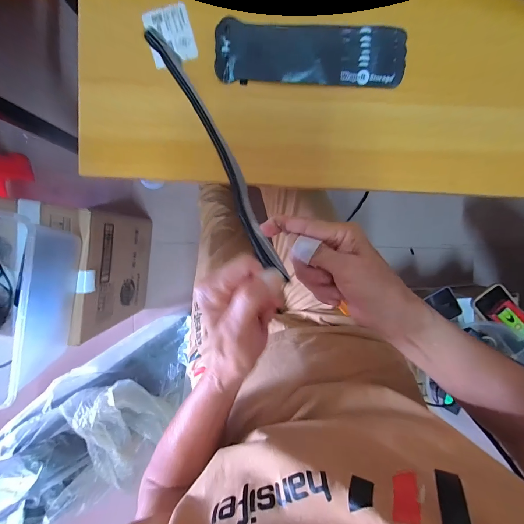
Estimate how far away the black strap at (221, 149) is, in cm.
18.7
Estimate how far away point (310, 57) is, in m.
0.28
